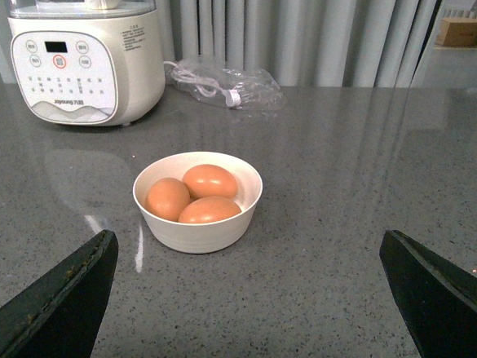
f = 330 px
**How far is the round white bowl at <197, 234> from the end effector fingertips? Measure in cm. Format: JSON**
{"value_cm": 16.9}

